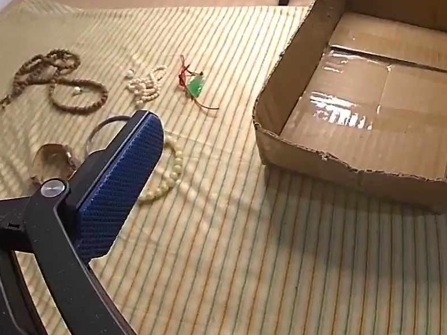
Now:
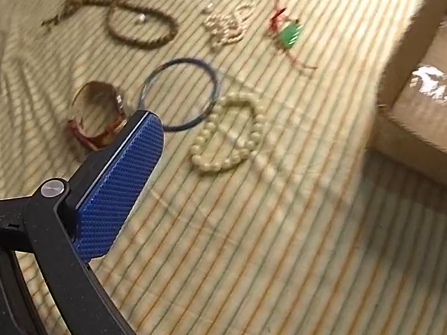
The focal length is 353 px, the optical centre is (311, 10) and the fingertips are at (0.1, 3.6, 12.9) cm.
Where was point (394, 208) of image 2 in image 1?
[295, 207]
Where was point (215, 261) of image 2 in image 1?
[161, 270]
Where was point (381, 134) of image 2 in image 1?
[269, 150]
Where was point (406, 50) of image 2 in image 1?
[280, 81]
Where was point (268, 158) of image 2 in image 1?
[190, 184]
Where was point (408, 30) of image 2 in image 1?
[277, 65]
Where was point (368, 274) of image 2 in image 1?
[283, 263]
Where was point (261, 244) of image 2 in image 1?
[194, 251]
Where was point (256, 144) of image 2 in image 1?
[179, 174]
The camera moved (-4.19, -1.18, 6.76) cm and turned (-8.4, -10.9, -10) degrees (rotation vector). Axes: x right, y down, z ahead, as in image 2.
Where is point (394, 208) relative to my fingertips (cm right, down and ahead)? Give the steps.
Same point in image 1: (295, 207)
Lens distortion: large, but it has little effect on this depth
Without the rotation = (295, 207) rotated by (8.4, 10.9, 10) degrees = (333, 144)
Parallax in y = 144 - 208 = -64 px
Pixels from centre = 144 - 10 = 134 px
Depth = (focal length * move down - pixels from centre * move ahead) / parallax = (353 * (-1.18) - 134 * 6.76) / (-64) = (-416.54 - 905.84) / (-64) = -1322.38 / (-64) = 20.7 cm
Right of the camera ~ 5.6 cm
Down from the camera ~ 13.4 cm
From the fingertips = (right, down, depth) - fingertips = (5.6, 13.4, 20.7) - (0.1, 3.6, 12.9) = (5.5, 9.8, 7.8) cm
If I closed now, would that point be between the fingertips? no
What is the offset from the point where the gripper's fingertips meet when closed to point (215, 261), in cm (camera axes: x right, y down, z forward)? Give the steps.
Same point in image 1: (161, 270)
Lens distortion: too large to triangulate
Depth ~ 17.4 cm
Right of the camera ~ -6.0 cm
Down from the camera ~ 15.7 cm
From the fingertips = (right, down, depth) - fingertips = (-6.0, 15.7, 17.4) - (0.1, 3.6, 12.9) = (-6.1, 12.1, 4.5) cm
If I closed now, would that point be between the fingertips? no
